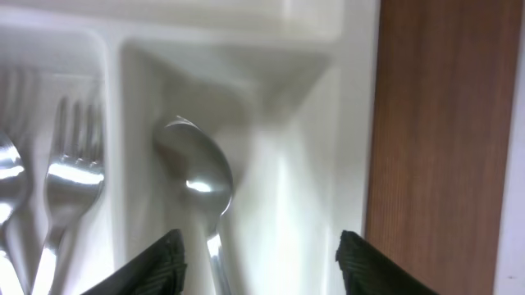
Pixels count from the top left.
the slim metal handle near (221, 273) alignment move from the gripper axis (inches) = left: 1, down: 3
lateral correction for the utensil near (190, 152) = left
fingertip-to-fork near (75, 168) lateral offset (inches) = left: 4
